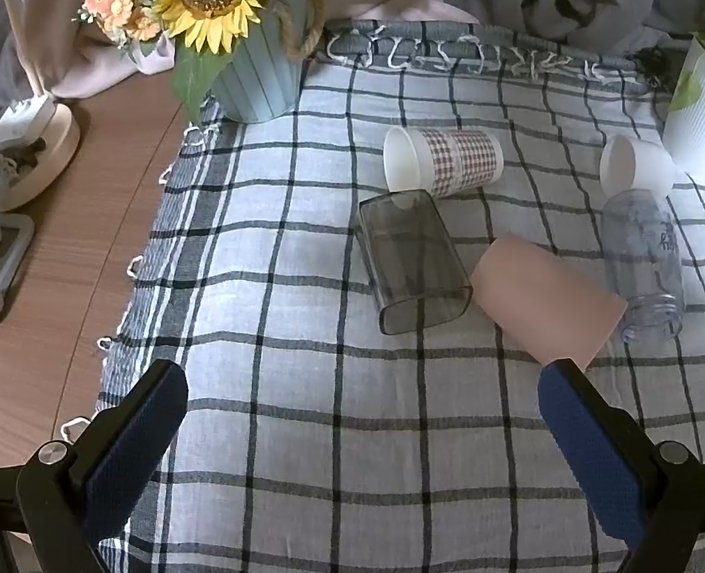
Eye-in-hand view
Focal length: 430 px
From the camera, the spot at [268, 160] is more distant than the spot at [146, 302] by 7.8 centimetres.
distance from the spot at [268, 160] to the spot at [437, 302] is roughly 21.9 centimetres
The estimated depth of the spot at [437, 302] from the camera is 32.8 centimetres.
